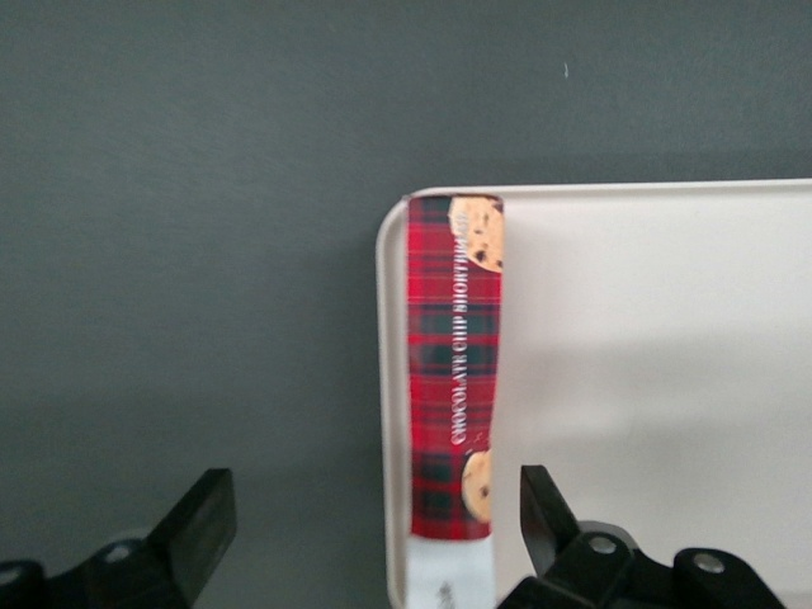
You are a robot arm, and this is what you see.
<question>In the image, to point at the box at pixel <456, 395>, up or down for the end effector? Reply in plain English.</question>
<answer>In the wrist camera image, pointing straight at the box at pixel <456, 395> requires the gripper to move up.</answer>
